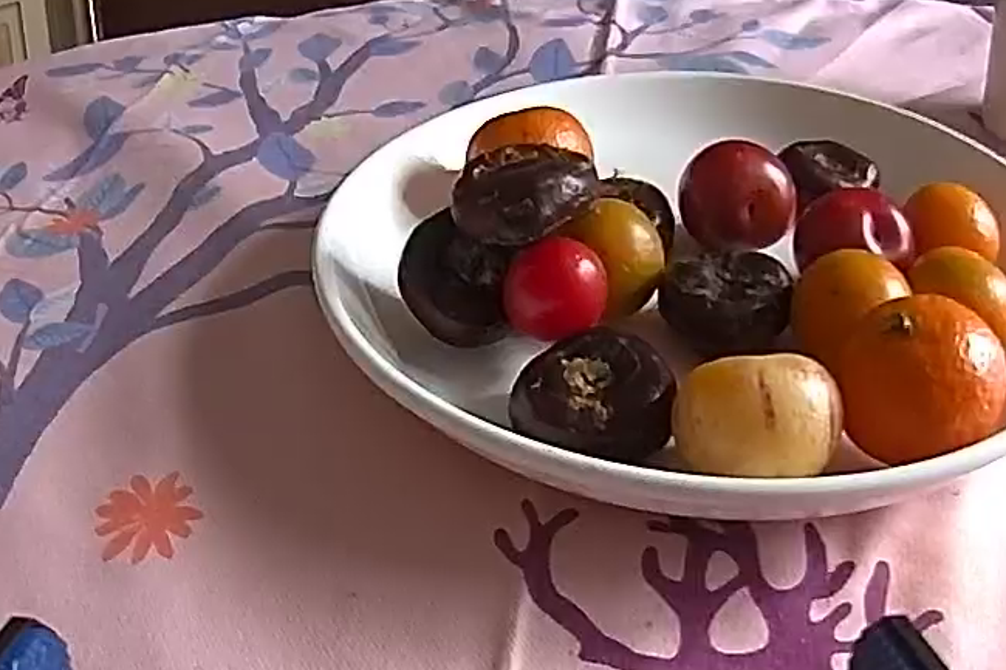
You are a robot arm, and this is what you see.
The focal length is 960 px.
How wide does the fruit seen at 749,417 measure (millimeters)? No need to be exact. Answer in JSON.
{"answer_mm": 27}
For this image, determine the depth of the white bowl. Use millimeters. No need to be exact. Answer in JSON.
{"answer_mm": 387}
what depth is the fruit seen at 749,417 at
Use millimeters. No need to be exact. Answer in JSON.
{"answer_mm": 204}
